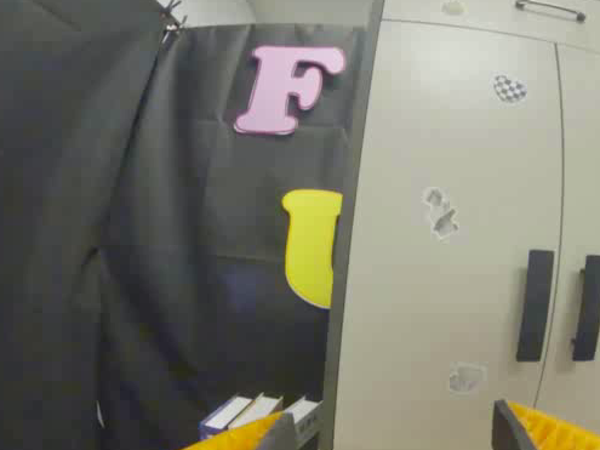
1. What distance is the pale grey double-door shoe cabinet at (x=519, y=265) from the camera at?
42.0 centimeters
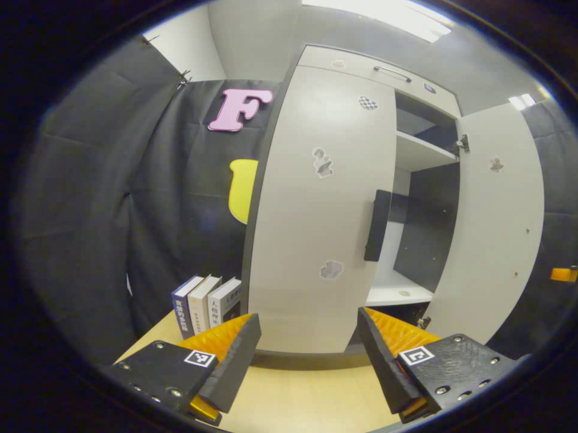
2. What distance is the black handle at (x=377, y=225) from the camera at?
33.3 centimeters
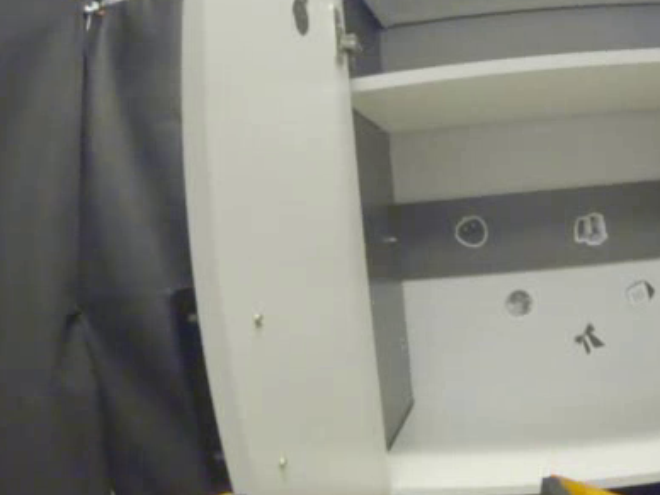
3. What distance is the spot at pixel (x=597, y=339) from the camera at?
71.1 centimeters
